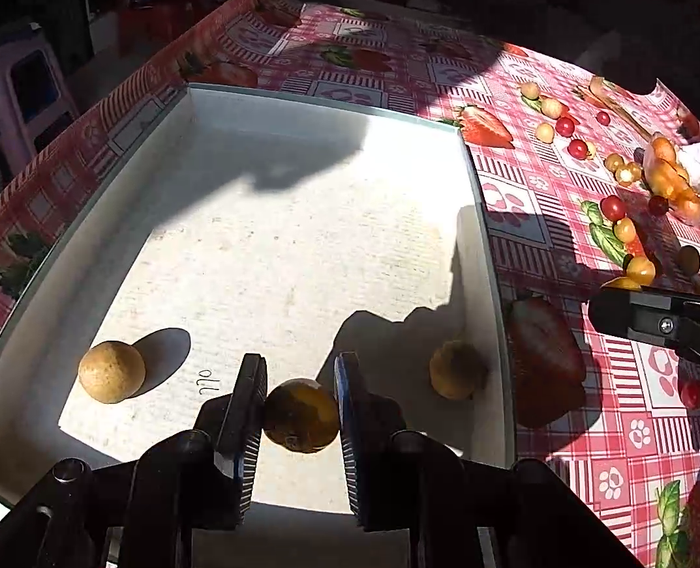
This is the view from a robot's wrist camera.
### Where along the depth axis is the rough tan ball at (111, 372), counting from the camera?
13.4 cm

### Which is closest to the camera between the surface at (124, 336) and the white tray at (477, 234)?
The surface at (124, 336)

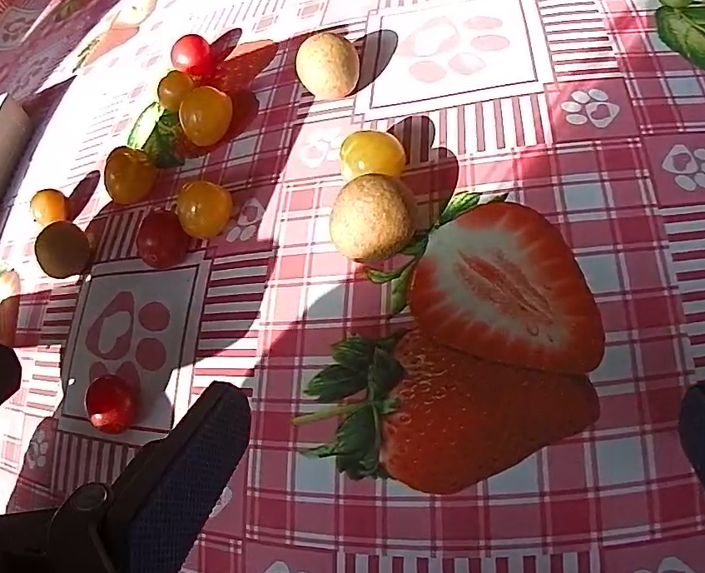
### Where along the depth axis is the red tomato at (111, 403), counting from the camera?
16.0 cm

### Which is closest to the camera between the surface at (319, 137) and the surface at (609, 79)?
The surface at (609, 79)

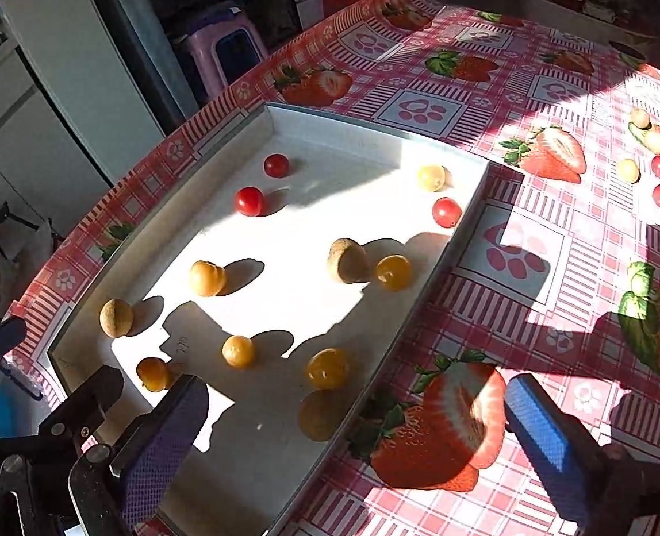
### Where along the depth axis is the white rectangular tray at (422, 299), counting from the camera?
17.9 cm

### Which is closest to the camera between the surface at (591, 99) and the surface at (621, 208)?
The surface at (621, 208)

